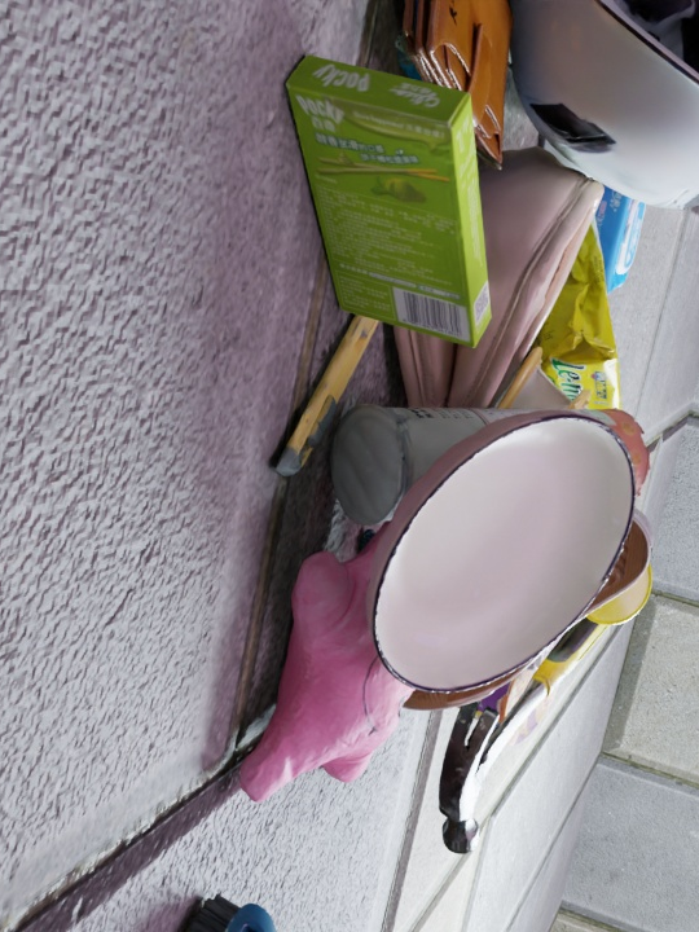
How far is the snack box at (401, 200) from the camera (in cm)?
59.6
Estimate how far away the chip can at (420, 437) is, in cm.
75.6
